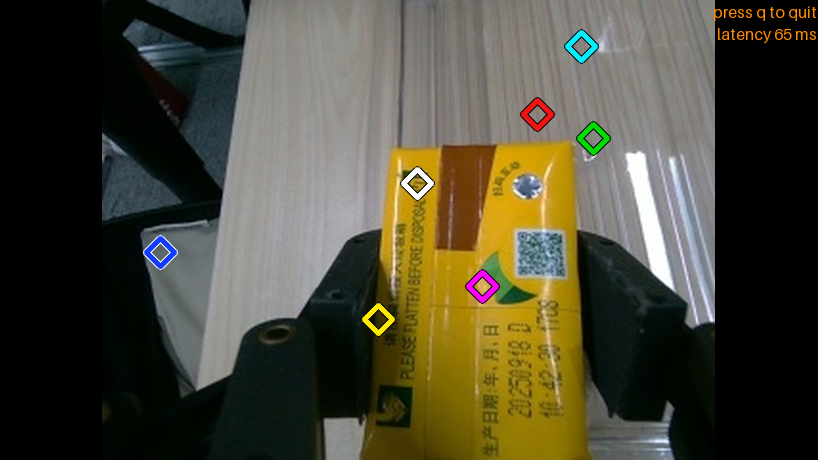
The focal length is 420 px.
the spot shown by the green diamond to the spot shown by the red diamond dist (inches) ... 1.3
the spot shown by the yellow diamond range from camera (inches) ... 2.6
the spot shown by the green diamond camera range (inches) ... 8.3
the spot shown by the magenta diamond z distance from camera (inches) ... 2.5
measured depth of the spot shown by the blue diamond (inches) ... 13.4
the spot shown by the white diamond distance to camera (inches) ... 2.9
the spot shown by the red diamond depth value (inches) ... 8.7
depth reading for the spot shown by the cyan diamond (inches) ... 9.1
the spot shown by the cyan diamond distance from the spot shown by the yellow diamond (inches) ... 9.0
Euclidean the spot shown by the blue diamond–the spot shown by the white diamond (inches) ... 13.1
